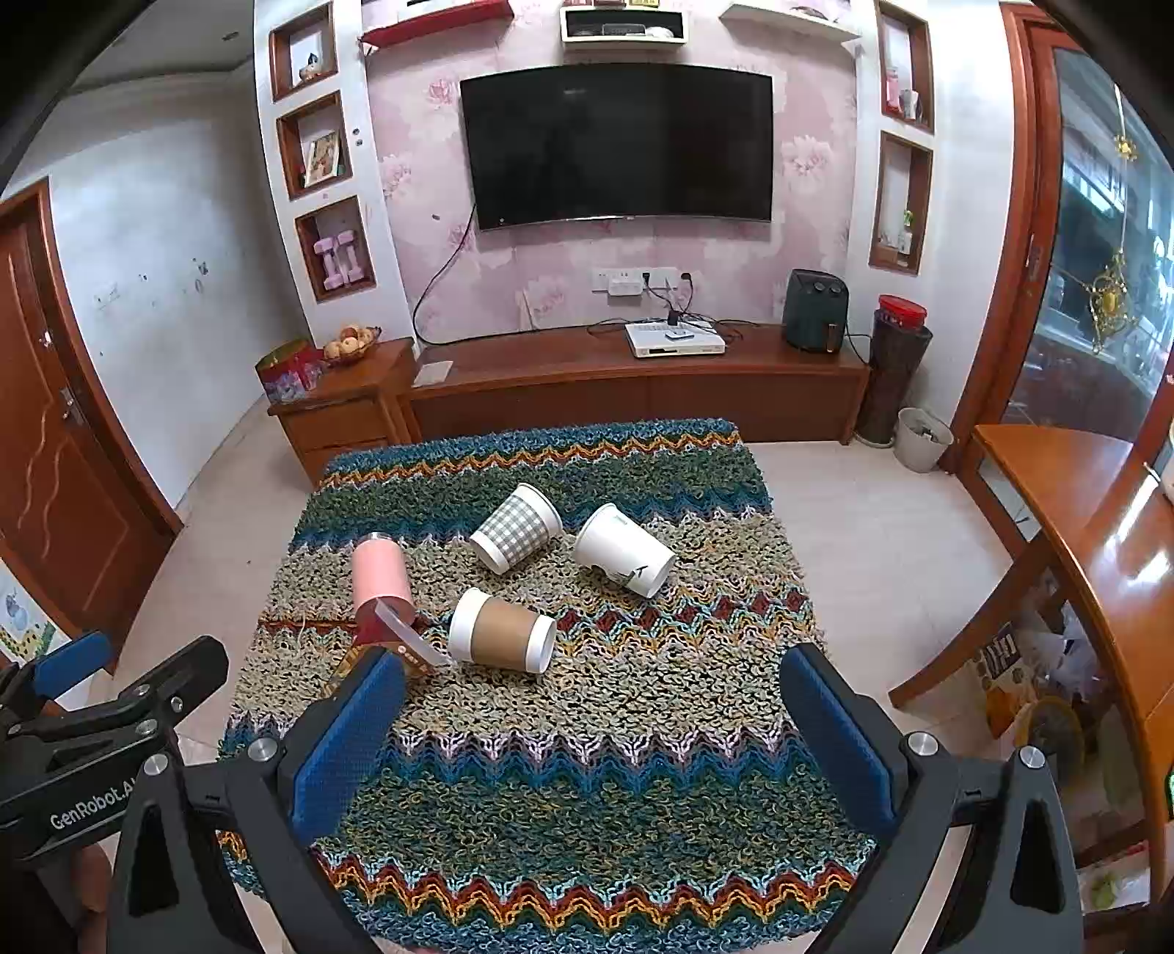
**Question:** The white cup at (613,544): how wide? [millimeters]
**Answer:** It's about 59 mm across.

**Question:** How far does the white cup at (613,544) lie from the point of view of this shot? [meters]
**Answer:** 0.438 m or so.

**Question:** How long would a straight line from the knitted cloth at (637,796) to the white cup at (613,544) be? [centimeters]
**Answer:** About 23.4 cm apart.

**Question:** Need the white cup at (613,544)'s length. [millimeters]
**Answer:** It's 94 mm long.

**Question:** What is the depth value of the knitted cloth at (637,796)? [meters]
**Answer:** Maybe 0.322 m.

